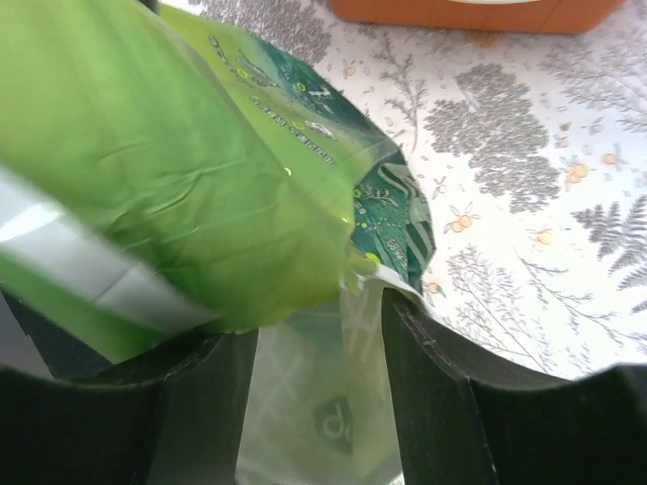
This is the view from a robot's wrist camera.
**The green bag at column 201, row 193 is how far from the camera (cm)? A rough figure will do.**
8 cm

**The surface at column 152, row 44 is how far from the camera (cm)? A rough figure will do.**
8 cm

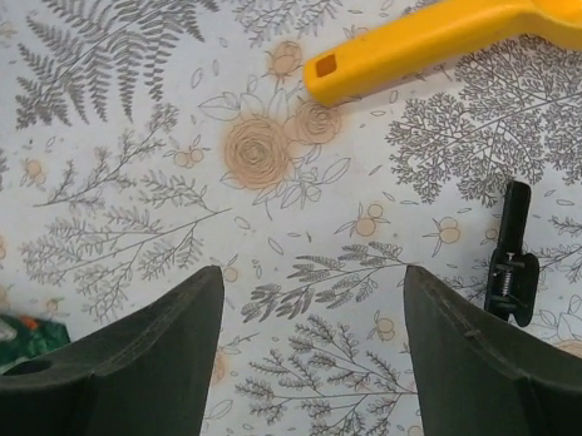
**The little black clip at column 512, row 267 is how far from the camera (cm)? A rough figure will do.**
23 cm

**The surface at column 53, row 320 is how far from the camera (cm)? A rough figure will do.**
34 cm

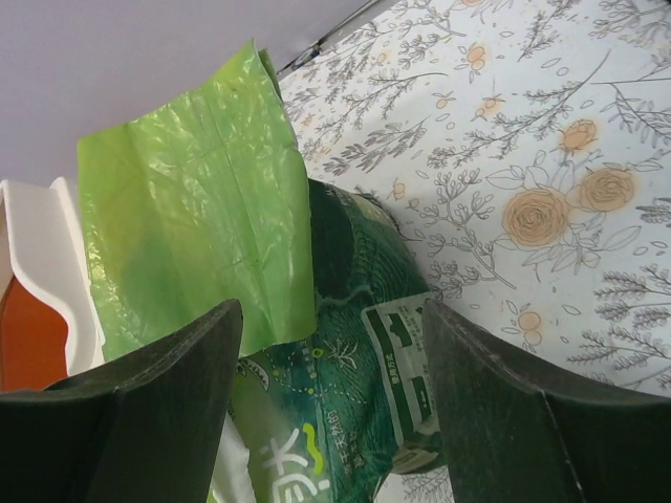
**The bag at column 356, row 314 is how far from the camera (cm)? A rough figure will do.**
23 cm

**The surface at column 250, row 420 is how far from the camera (cm)? A rough figure will do.**
20 cm

